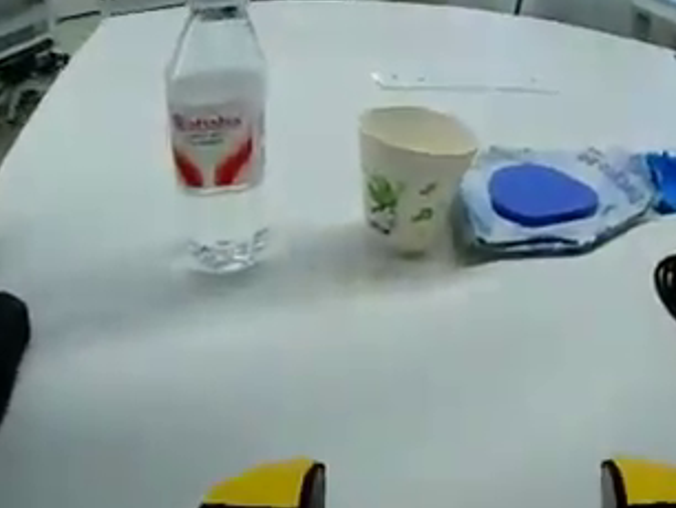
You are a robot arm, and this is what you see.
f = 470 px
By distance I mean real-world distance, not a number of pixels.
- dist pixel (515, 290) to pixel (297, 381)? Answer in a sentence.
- From pixel (515, 290) to pixel (297, 381) it is 14.9 cm.
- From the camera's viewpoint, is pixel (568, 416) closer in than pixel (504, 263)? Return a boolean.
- True
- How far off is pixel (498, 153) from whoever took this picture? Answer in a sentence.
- Judging by eye, pixel (498, 153) is 39.1 cm from the camera.
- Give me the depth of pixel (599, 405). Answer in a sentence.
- From where the picture was taken, pixel (599, 405) is about 21.2 cm away.
